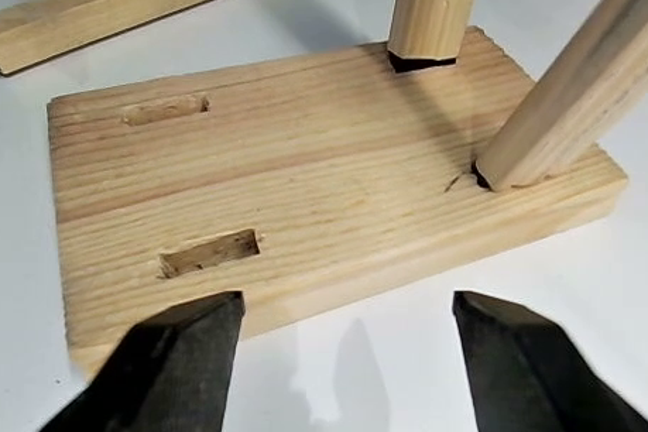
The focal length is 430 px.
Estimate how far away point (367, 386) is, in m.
0.159
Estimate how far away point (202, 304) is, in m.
0.093
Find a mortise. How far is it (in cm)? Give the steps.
Position in the image: (237, 244)
Opposite edges: (161, 266), (256, 240)
Span in pixels = sqrt((256 - 161)**2 + (266 - 240)**2) = 98 px
Real span ~ 3.6 cm
Distance from the camera = focal length * real span / span in pixels = 430 * 3.6 / 98 = 15.8 cm
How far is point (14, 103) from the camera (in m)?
0.227
